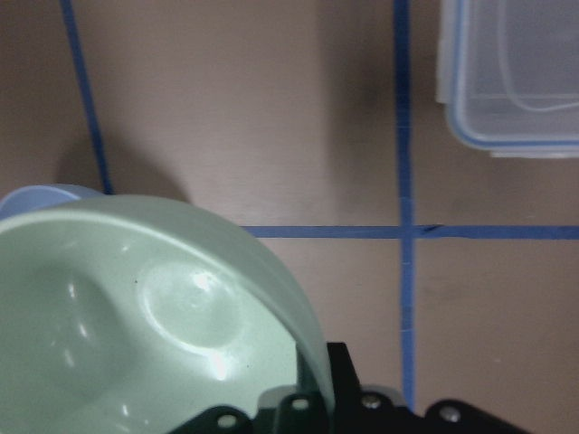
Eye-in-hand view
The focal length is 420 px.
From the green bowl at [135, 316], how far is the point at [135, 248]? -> 3.4 cm.
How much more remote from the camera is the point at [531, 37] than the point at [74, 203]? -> 12.9 cm.
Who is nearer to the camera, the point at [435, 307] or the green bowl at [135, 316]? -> The green bowl at [135, 316].
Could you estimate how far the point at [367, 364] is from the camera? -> 35.3 cm.
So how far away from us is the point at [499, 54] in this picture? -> 26.0 cm.
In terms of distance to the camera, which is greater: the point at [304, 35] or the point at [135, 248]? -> The point at [304, 35].
